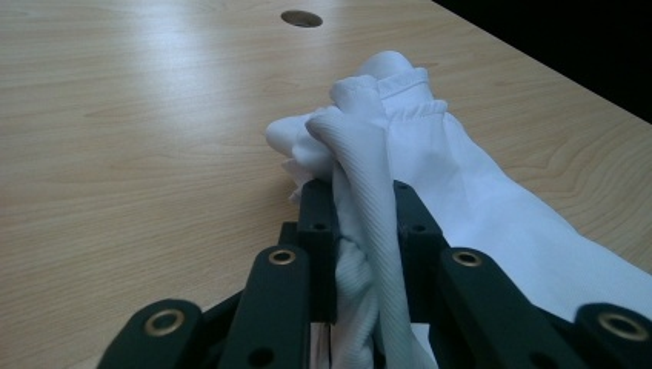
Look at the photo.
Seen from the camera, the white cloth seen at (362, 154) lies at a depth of 8.7 cm.
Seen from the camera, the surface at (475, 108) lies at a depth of 30.6 cm.
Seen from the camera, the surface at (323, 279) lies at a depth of 8.0 cm.
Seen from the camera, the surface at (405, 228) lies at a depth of 7.8 cm.
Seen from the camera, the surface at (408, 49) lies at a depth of 37.3 cm.
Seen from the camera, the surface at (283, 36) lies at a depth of 35.0 cm.
